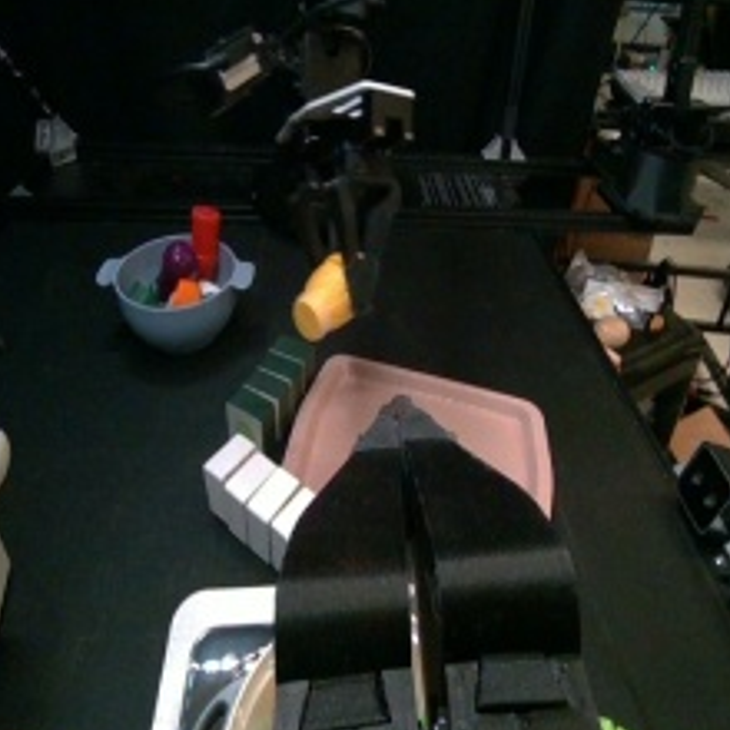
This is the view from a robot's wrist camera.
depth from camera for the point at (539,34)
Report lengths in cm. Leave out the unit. 85.8
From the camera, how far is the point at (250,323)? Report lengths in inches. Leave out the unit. 22.7
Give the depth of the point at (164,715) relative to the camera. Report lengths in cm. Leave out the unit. 29.4
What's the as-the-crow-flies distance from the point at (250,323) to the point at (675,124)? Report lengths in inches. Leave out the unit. 26.4
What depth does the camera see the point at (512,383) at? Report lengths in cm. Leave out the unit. 52.8
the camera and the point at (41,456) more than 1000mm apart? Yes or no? no
